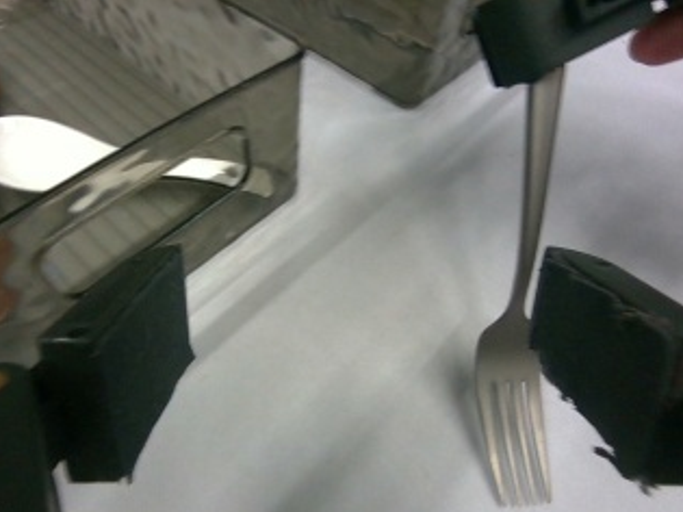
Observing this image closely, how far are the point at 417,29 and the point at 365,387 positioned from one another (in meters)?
0.180

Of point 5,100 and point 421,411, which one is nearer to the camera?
point 421,411

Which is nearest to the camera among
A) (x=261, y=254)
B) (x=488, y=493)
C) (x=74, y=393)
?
(x=74, y=393)

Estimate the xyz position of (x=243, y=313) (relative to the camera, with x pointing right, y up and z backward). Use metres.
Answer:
(-0.041, -0.024, -0.193)

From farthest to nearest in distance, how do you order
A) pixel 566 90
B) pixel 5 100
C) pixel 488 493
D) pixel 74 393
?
pixel 566 90, pixel 5 100, pixel 488 493, pixel 74 393

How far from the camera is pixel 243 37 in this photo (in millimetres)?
195

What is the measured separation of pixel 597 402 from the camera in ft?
0.278

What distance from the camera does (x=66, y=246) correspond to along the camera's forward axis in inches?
7.91

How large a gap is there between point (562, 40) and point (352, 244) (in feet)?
0.394

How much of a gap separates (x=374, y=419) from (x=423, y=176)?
0.421ft

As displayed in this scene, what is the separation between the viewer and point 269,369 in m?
0.181

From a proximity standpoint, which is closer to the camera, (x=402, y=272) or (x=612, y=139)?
(x=402, y=272)

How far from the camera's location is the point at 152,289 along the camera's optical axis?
82 mm

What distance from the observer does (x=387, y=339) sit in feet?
0.633

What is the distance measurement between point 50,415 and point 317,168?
0.636 ft

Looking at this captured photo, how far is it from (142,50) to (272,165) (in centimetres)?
13.2

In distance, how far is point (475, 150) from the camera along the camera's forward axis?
261 millimetres

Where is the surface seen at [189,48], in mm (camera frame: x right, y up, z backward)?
(-75, 102, -228)

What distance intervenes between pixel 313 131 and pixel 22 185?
0.470 feet

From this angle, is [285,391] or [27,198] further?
[27,198]

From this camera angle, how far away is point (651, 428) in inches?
2.84

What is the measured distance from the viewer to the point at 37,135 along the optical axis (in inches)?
8.33

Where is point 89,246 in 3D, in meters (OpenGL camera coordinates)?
(-0.112, 0.004, -0.203)
